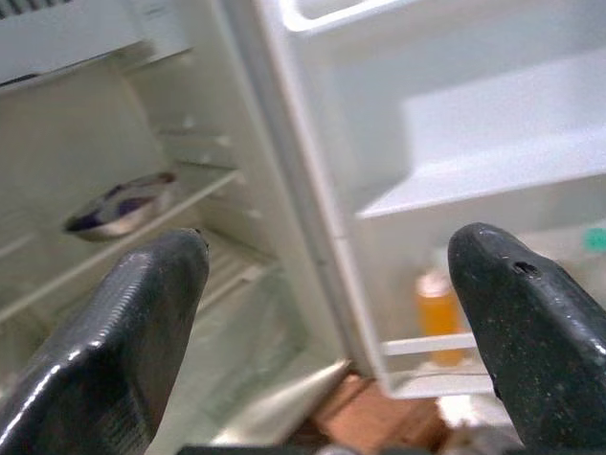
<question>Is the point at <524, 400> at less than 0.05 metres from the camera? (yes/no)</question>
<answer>no</answer>
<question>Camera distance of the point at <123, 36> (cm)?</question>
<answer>45.4 centimetres</answer>
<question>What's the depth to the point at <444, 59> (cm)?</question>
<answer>38.5 centimetres</answer>
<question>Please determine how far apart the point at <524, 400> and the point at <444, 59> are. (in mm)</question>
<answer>385 millimetres</answer>
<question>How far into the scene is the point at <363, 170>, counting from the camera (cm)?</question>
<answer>45.5 centimetres</answer>
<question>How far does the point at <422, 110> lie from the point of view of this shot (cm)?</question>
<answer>42.2 centimetres</answer>
